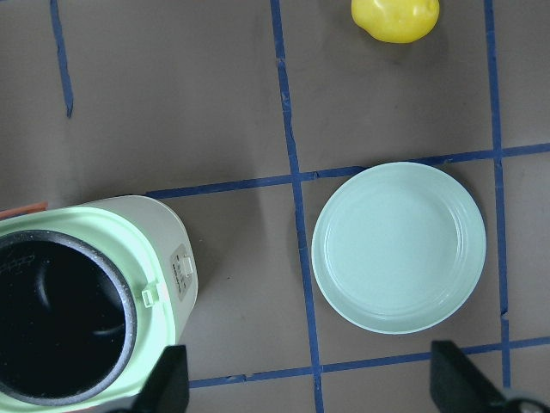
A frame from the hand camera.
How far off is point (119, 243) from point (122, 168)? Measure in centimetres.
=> 19.1cm
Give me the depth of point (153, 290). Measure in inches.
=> 12.0in
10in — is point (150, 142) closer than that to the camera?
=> no
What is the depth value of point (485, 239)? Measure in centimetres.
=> 47.9cm
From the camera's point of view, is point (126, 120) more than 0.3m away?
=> yes
